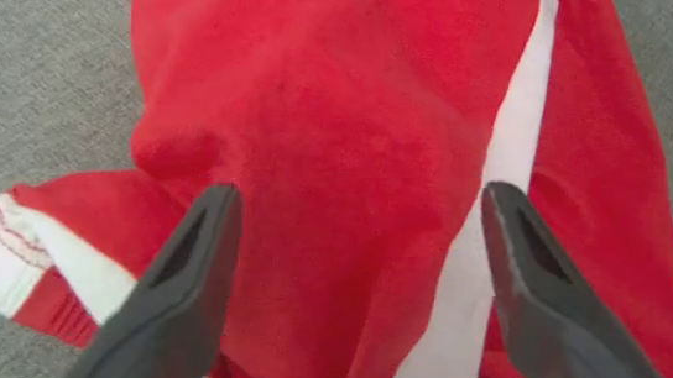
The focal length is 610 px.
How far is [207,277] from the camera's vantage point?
0.282 feet

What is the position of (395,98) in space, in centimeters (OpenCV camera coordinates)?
(1.3, -2.1, 13.7)

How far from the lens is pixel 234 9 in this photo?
15.0 centimetres

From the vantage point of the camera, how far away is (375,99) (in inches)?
5.35

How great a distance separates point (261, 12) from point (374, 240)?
6.2 centimetres

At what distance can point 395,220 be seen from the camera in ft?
0.437

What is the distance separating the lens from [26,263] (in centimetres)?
14.2

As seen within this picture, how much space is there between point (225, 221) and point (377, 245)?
0.046 m

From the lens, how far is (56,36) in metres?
0.203

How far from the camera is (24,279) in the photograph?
0.143m

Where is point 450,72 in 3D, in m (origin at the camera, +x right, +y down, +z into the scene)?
(0.029, -0.030, 0.153)

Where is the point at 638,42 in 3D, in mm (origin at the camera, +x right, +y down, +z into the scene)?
(128, -61, 245)

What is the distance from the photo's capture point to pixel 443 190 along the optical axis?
0.442 feet

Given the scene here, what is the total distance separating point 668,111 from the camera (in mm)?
231

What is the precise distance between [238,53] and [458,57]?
56mm
